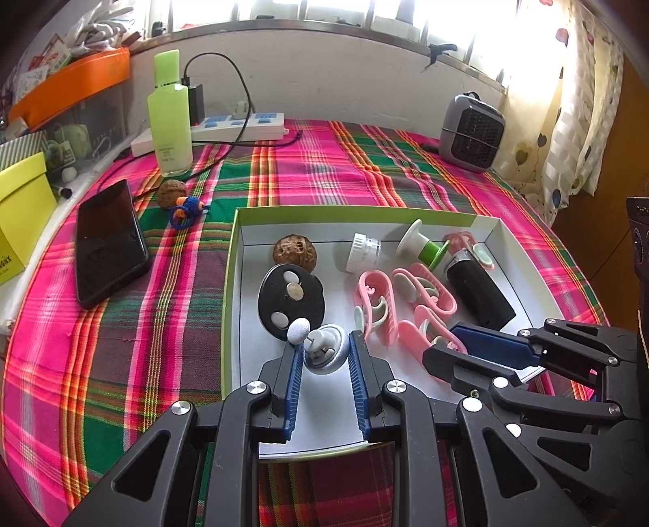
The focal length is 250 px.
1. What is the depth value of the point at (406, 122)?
510mm.
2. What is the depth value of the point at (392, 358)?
139mm.
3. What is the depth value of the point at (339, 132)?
380mm.
